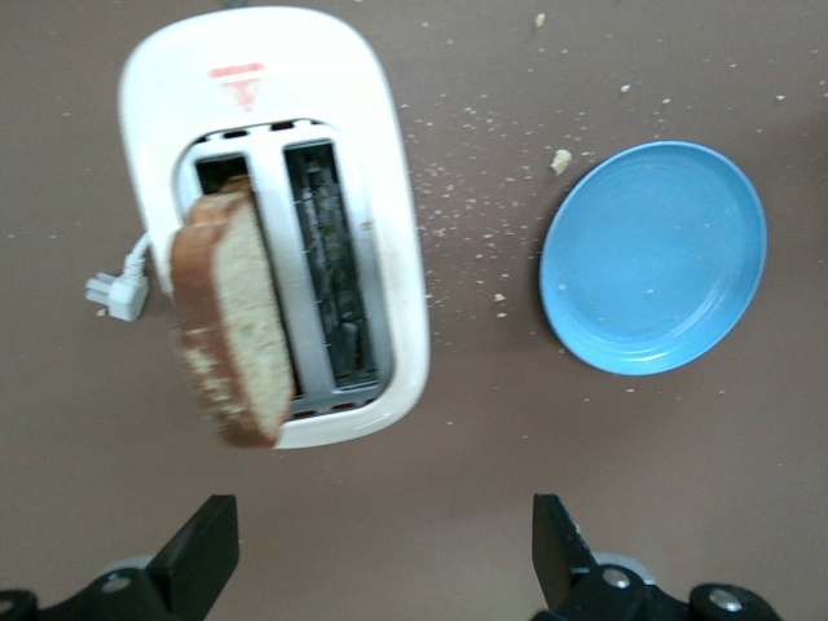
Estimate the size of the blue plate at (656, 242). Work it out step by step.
Actual size ≈ 19.7 cm
Opposite edges: (565, 345), (740, 171)
Size in the image = √((740 − 565)² + (345 − 171)²) = 247 px
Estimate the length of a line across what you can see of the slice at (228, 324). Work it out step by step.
Actual size ≈ 10.7 cm
Opposite edges: (201, 197), (255, 445)
Size in the image = √((255 − 201)² + (445 − 197)²) = 254 px
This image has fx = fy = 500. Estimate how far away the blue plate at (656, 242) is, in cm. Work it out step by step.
Depth = focal length × actual size / size in the image = 500 × 19.7 / 247 = 39.9 cm
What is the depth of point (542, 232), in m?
0.423
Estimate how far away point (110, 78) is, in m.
0.354
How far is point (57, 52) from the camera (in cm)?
34.7
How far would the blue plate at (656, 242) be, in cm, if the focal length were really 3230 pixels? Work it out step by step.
Depth = focal length × actual size / size in the image = 3230 × 19.7 / 247 = 257.6 cm
